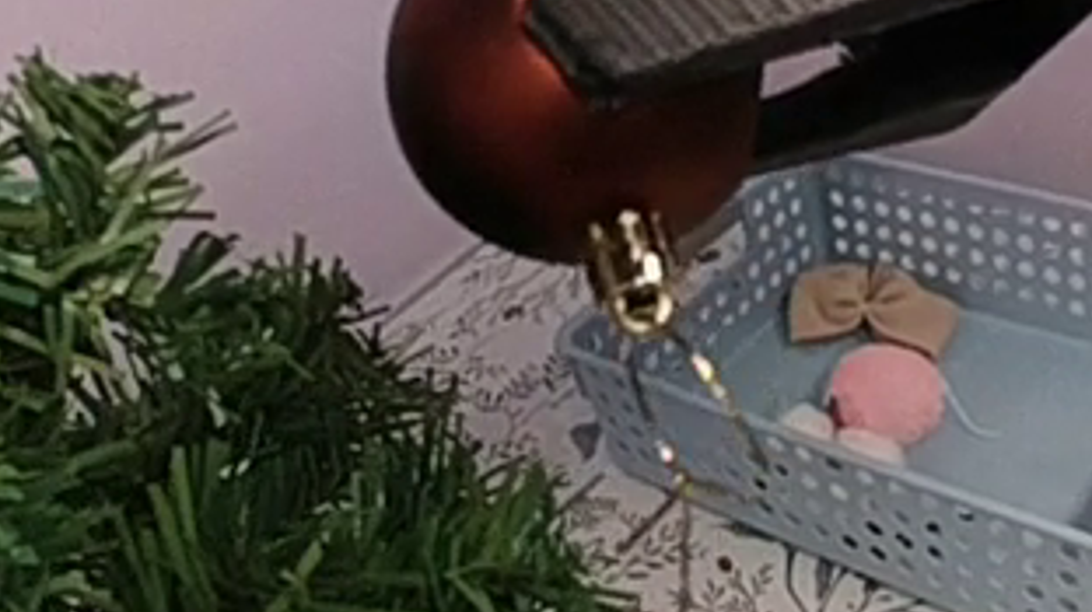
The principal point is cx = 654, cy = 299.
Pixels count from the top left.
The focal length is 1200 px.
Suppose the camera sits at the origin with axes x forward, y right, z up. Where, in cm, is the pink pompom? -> 54.9, 10.9, -4.1
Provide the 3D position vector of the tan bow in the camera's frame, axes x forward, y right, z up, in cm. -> 65.5, 10.4, 0.0
